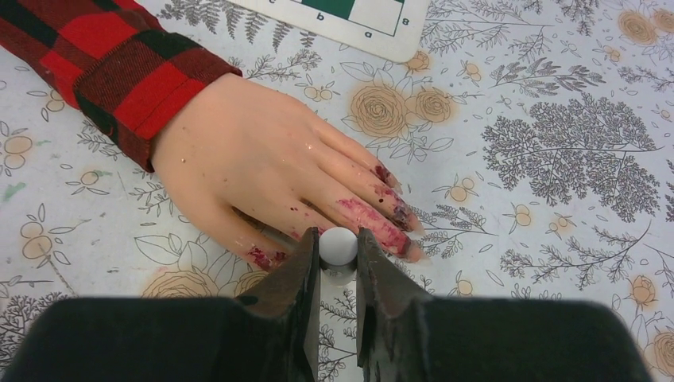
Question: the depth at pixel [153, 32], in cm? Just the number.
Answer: 17.3

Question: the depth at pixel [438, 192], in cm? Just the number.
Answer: 22.5

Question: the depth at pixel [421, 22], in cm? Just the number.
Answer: 27.2

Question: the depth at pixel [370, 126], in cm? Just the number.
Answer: 23.3

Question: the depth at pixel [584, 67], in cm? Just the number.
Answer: 28.9

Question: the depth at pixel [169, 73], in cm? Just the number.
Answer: 16.6

